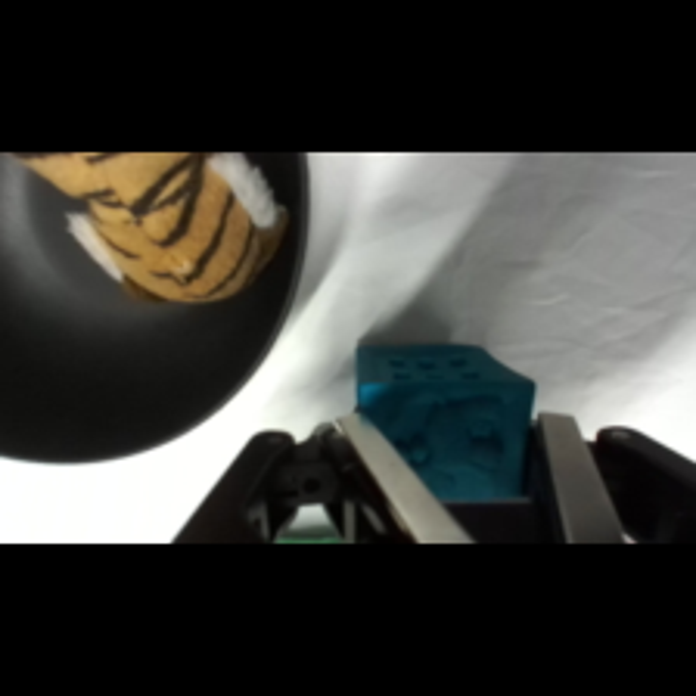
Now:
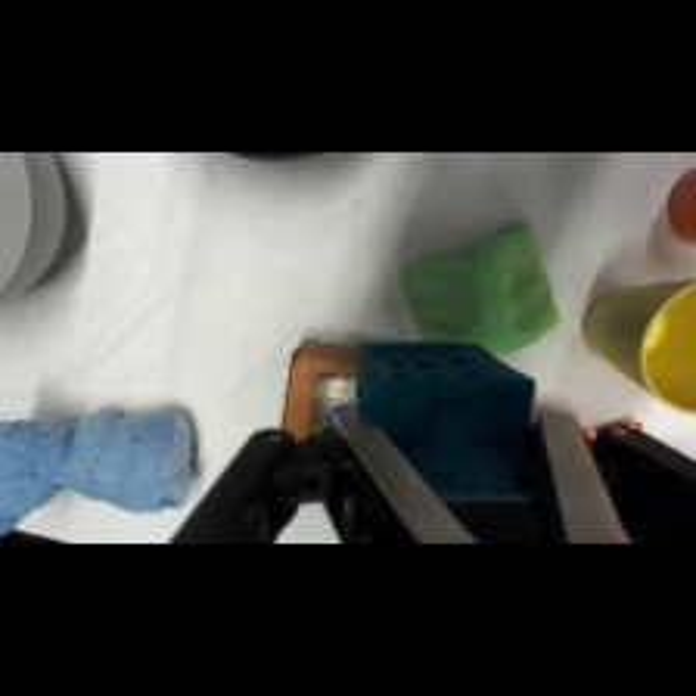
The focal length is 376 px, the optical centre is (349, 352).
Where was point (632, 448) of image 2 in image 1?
on the gripper
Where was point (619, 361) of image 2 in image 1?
out of view
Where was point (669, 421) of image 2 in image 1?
out of view
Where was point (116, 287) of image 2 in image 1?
out of view
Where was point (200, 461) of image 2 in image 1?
out of view
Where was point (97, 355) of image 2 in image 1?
out of view
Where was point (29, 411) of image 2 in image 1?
out of view
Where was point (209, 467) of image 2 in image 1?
out of view
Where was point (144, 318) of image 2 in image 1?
out of view
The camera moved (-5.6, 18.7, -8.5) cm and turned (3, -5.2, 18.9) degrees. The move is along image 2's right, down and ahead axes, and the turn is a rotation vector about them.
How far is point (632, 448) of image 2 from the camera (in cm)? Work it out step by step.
In image 1: it moves with the camera, so can't triangulate
Estimated depth ≈ 10.0 cm
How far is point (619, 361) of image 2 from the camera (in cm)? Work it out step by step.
In image 1: out of view, so can't triangulate
Estimated depth ≈ 24.5 cm
